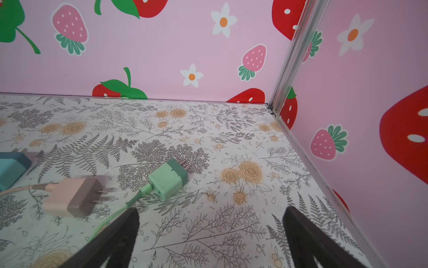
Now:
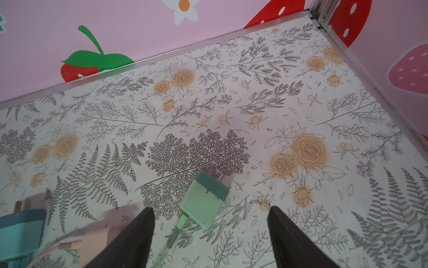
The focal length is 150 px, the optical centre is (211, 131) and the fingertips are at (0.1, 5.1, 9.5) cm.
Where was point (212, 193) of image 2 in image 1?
[176, 172]
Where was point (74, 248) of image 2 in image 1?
[46, 190]
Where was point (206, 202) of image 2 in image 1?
[169, 176]
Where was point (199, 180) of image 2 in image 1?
[169, 163]
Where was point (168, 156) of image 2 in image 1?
[150, 152]
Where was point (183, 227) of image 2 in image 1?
[145, 194]
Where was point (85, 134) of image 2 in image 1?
[92, 125]
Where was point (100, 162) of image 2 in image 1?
[96, 143]
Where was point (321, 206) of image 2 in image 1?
[251, 206]
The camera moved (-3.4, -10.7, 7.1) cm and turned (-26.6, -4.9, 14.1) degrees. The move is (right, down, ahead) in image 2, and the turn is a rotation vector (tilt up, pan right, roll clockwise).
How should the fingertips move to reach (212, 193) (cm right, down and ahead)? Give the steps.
Match in image 1: (176, 172)
Lens distortion: small
With the camera's turn undone = (176, 172) rotated by (26.6, 4.9, -14.1) degrees = (192, 107)
Disparity in y = 107 − 193 = -86 px
Pixels from centre = 107 − 131 = -24 px
Depth = (focal length × move down − pixels from centre × move ahead) ÷ disparity = (150 × (-10.7) − (-24) × 7.1) ÷ (-86) = (-1605 − (-170.4)) ÷ (-86) = -1434.6 ÷ (-86) = 16.7 cm
Right of the camera ≈ 0.1 cm
Down from the camera ≈ 6.4 cm
Offset = (right, down, depth) − fingertips = (0.1, 6.4, 16.7) − (0.1, 5.1, 9.5) = (0.0, 1.3, 7.2) cm
If I closed now, would that point be between the fingertips? no
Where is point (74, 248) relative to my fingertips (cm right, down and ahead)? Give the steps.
Match in image 1: (46, 190)
Lens distortion: small
With the camera's turn undone = (46, 190) rotated by (26.6, 4.9, -14.1) degrees = (95, 146)
Disparity in y = 146 − 248 = -102 px
Pixels from centre = 146 − 131 = 15 px
Depth = (focal length × move down − pixels from centre × move ahead) ÷ disparity = (150 × (-10.7) − 15 × 7.1) ÷ (-102) = (-1605 − 106.5) ÷ (-102) = -1711.5 ÷ (-102) = 16.8 cm
Right of the camera ≈ -15.3 cm
Down from the camera ≈ 12.2 cm
Offset = (right, down, depth) − fingertips = (-15.3, 12.2, 16.8) − (0.1, 5.1, 9.5) = (-15.4, 7.1, 7.3) cm
If I closed now, would that point be between the fingertips? no
